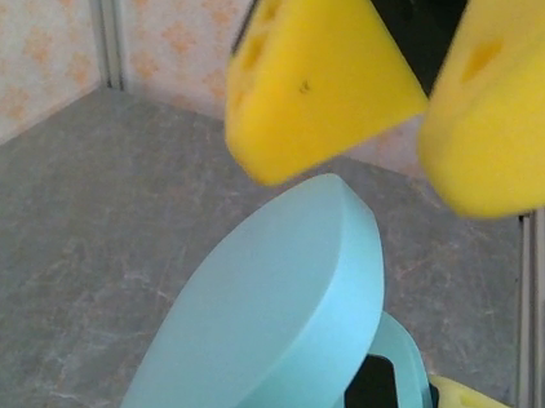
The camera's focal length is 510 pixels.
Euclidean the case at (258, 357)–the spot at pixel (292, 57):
3.4 in
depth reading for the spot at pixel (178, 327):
3.0 in
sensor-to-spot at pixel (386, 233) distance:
25.3 in
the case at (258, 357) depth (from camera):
2.0 in
